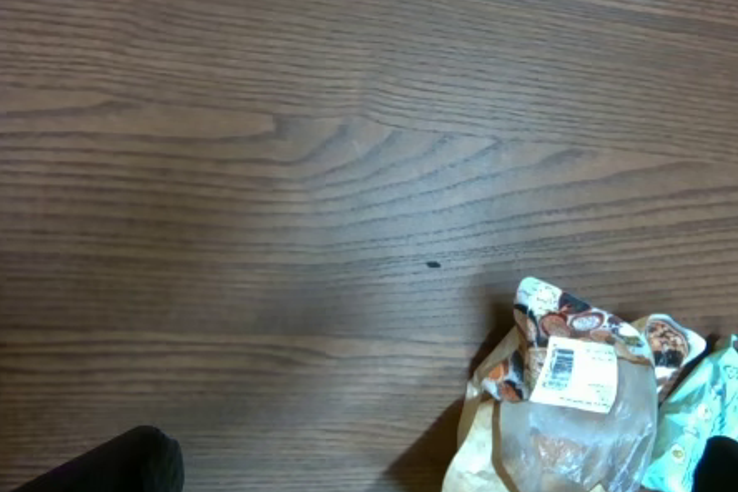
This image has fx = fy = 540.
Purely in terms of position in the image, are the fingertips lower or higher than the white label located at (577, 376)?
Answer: lower
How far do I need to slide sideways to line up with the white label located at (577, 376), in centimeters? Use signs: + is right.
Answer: +7.8
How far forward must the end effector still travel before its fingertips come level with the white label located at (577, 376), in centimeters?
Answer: 16.6
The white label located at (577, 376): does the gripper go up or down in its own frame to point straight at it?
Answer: down
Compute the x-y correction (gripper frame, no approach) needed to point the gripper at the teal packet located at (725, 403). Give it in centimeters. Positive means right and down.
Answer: (+19.0, +15.9)
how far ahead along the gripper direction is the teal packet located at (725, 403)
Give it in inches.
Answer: 8.0
